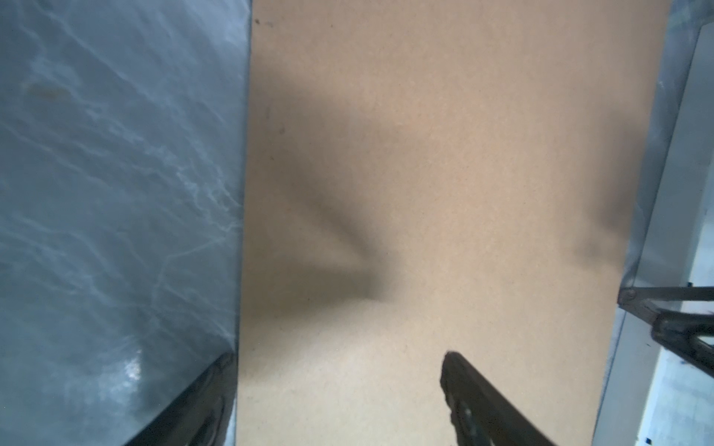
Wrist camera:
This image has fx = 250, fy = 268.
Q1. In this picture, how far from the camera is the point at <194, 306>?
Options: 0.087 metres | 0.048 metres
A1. 0.087 metres

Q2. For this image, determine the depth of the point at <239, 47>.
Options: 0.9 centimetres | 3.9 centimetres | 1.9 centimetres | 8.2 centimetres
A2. 8.2 centimetres

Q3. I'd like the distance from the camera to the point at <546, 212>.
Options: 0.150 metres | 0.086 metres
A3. 0.150 metres

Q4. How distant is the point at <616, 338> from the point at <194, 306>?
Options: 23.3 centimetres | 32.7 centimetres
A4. 32.7 centimetres

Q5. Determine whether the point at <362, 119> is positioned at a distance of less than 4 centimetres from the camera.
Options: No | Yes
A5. No

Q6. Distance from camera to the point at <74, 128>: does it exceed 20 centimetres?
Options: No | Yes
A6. No

